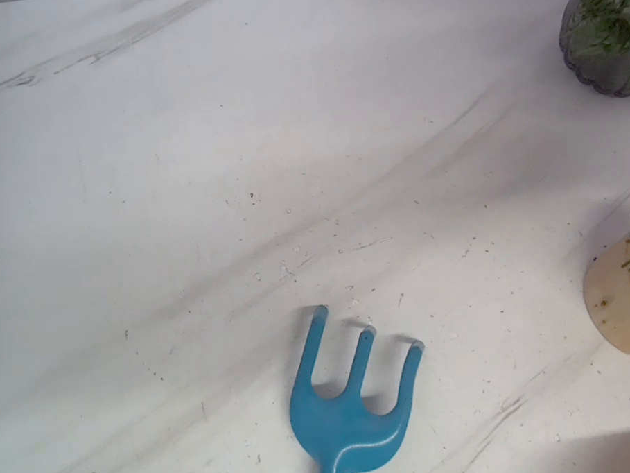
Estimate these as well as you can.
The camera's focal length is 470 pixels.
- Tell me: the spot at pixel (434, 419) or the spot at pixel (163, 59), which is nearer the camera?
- The spot at pixel (434, 419)
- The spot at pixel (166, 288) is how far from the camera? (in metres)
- 0.324m
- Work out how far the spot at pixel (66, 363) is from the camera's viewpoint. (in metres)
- 0.304m
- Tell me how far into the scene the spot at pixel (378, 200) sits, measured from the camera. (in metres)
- 0.350m
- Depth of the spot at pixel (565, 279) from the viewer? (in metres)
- 0.320m
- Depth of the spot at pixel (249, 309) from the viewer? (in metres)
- 0.316m
